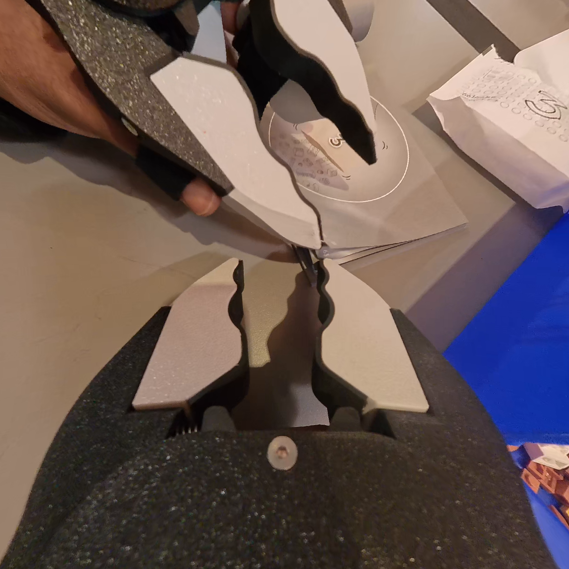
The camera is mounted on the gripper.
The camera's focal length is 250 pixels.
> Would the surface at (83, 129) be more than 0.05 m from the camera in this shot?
yes
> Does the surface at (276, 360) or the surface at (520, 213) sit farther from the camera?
the surface at (520, 213)
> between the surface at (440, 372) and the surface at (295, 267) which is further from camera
the surface at (295, 267)
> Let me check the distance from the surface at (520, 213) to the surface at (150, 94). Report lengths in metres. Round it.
0.25 m
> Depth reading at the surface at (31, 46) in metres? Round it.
0.08 m
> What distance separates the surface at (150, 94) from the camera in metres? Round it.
0.08 m
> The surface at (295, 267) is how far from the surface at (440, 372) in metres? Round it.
0.10 m
